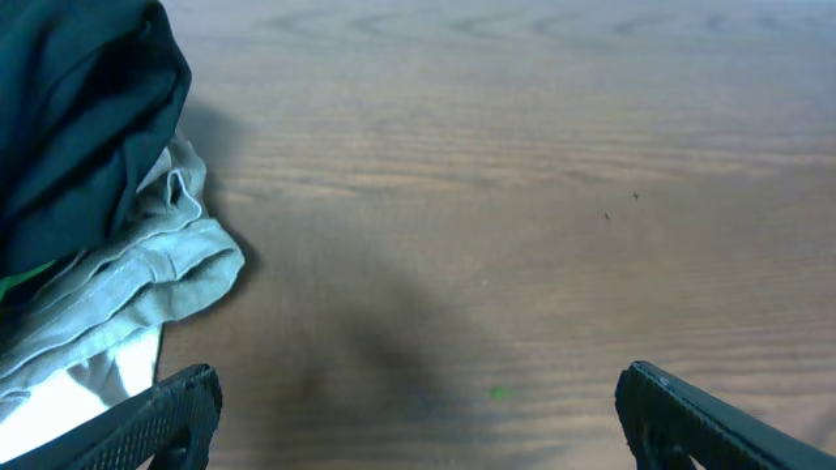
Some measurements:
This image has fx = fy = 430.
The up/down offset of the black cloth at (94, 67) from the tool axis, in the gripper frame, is 2.3 in up.
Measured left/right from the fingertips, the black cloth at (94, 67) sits 5.4 in left.
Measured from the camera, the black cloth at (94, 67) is 6.9 in away.
